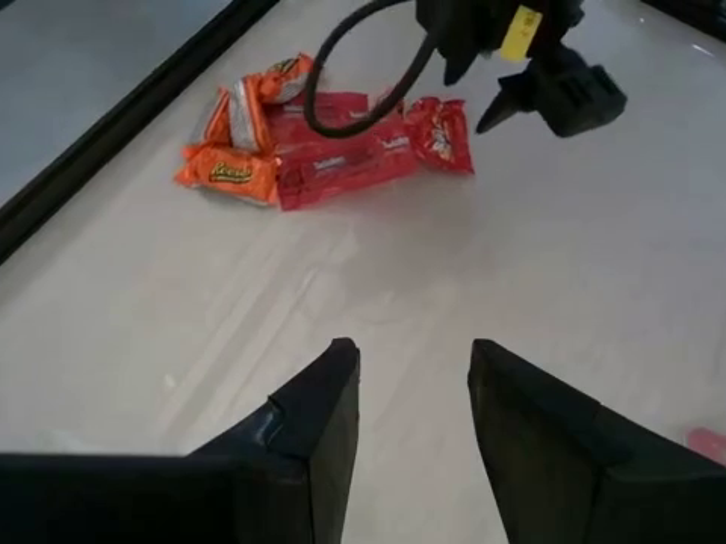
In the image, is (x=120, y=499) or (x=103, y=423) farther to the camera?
(x=103, y=423)

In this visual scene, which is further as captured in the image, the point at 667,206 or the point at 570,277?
the point at 667,206

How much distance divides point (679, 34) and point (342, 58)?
1.265ft

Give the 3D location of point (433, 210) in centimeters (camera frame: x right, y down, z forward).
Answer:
(5.7, -5.0, 40.6)

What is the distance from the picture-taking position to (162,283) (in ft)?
1.143

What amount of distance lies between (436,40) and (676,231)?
293 mm

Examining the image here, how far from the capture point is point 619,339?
385 mm

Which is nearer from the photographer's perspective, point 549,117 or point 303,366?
point 549,117

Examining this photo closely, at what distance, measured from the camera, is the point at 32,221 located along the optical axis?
346 mm

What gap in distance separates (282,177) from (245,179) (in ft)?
0.096

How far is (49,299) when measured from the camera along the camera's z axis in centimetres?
33.1

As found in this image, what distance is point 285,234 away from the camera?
0.378 m

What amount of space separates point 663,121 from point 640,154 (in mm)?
56

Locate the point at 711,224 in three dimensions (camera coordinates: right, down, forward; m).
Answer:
(0.314, -0.043, 0.445)

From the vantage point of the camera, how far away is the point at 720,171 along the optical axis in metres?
0.473

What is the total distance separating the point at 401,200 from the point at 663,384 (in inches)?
9.74

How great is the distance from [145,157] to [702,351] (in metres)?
0.470

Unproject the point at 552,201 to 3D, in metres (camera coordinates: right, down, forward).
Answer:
(0.164, -0.061, 0.428)

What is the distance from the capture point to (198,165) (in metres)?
0.375

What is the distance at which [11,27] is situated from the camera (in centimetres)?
102.4

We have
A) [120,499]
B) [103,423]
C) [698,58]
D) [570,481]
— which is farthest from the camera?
[698,58]

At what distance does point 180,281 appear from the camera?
0.351 m

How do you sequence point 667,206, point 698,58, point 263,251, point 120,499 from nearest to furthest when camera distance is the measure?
point 120,499 < point 263,251 < point 667,206 < point 698,58
